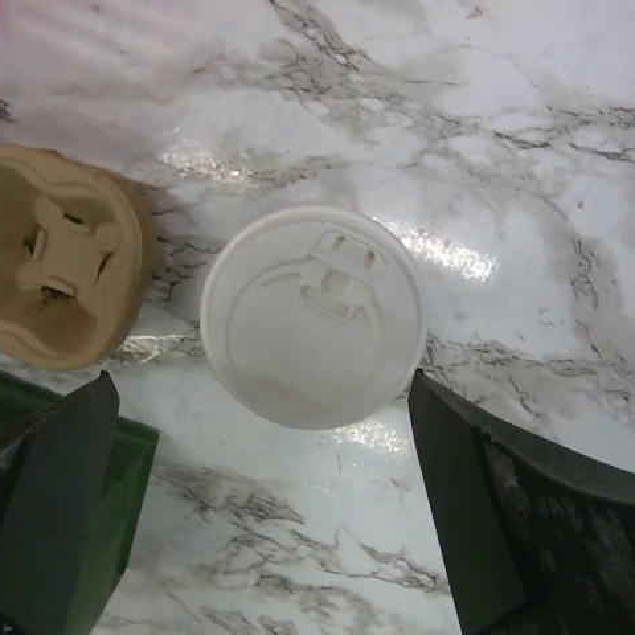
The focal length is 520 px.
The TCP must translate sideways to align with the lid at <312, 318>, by 2cm to the right.
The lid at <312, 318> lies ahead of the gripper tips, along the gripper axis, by 4cm.
